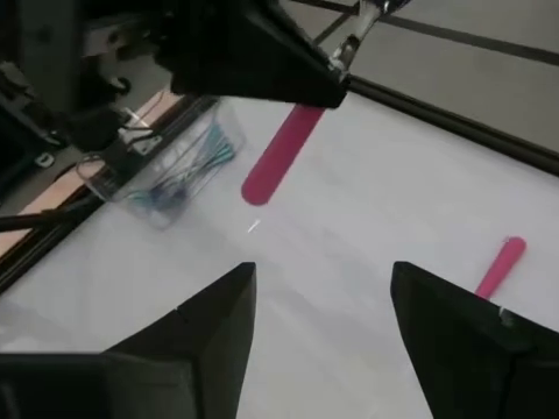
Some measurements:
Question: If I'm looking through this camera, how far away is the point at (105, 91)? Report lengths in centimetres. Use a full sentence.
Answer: The point at (105, 91) sits 14.0 centimetres from the camera.

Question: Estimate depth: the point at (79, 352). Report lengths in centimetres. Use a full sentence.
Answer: The image puts the point at (79, 352) at a depth of 55.2 centimetres.

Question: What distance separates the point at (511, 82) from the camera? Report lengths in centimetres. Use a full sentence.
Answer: The z-distance from the camera to the point at (511, 82) is 159.0 centimetres.

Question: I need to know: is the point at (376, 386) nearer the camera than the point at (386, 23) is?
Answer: Yes

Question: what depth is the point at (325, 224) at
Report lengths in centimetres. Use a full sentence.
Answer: The estimated depth of the point at (325, 224) from the camera is 51.9 centimetres.

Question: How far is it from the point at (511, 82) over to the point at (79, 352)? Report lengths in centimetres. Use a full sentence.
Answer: In the real scene, the point at (511, 82) and the point at (79, 352) are separated by 182.6 centimetres, point to point.

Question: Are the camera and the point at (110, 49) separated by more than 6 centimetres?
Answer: Yes

